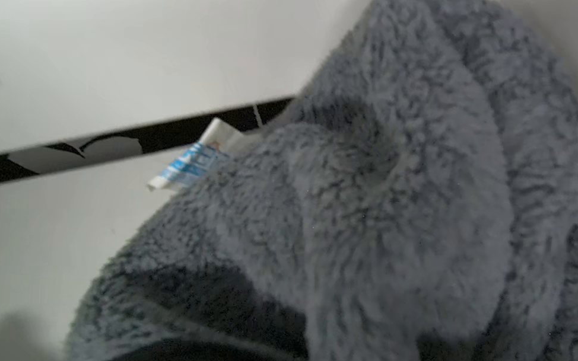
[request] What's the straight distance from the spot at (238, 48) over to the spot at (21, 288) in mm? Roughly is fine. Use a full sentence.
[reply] As the crow flies, the spot at (238, 48) to the spot at (21, 288) is 108 millimetres.
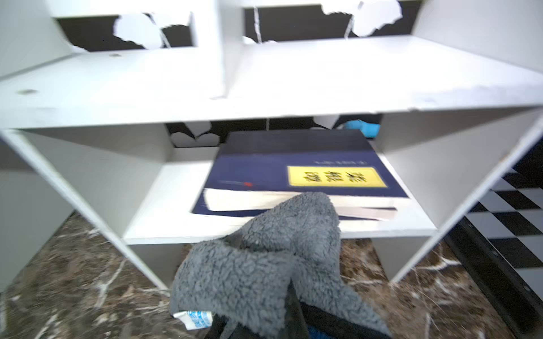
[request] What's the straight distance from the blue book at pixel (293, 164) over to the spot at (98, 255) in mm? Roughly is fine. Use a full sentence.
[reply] As the crow flies, the blue book at pixel (293, 164) to the spot at (98, 255) is 347 millimetres.
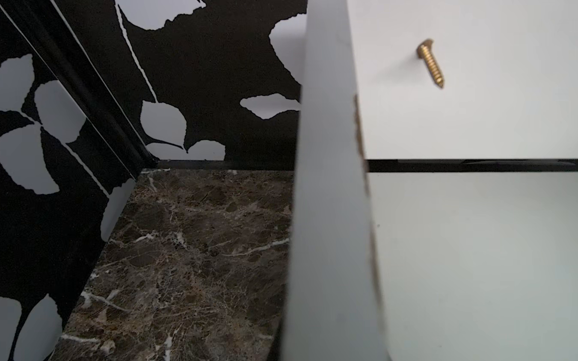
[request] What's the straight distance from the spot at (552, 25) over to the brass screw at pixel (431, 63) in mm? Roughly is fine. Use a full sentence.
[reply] As the crow flies, the spot at (552, 25) to the brass screw at pixel (431, 63) is 45 millimetres.
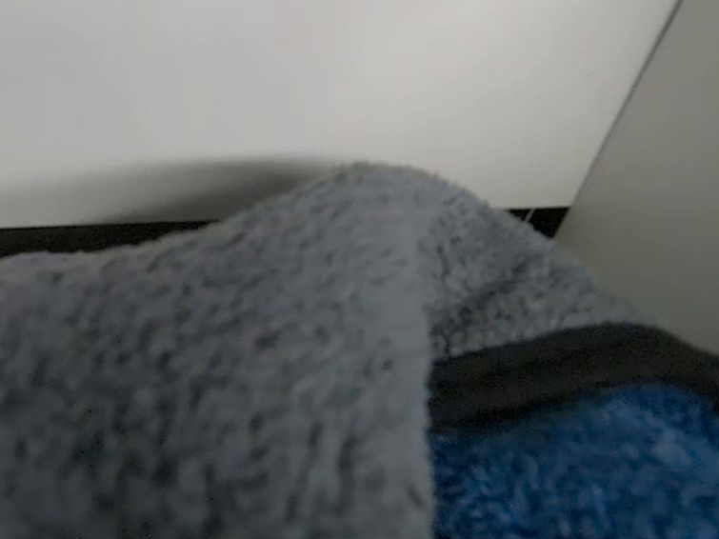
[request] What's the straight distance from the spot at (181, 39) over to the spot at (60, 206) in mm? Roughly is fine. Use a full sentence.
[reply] As the crow flies, the spot at (181, 39) to the spot at (60, 206) is 42 millimetres.
